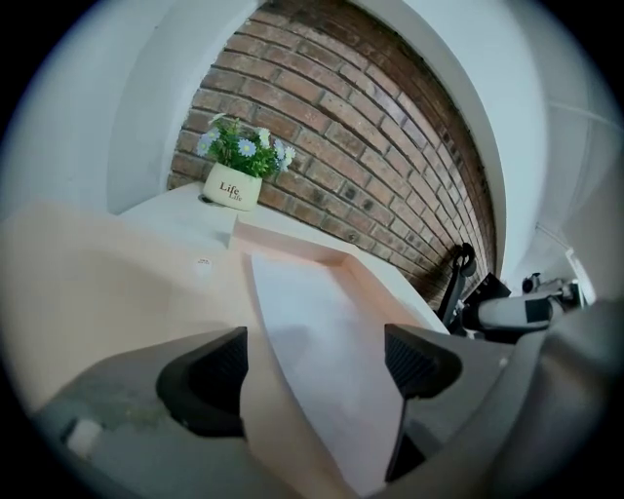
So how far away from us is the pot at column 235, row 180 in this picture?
25.4 cm.

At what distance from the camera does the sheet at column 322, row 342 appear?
14.6 cm.

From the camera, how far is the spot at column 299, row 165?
35.0 cm.

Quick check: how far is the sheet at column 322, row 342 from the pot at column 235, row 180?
31.1 cm.

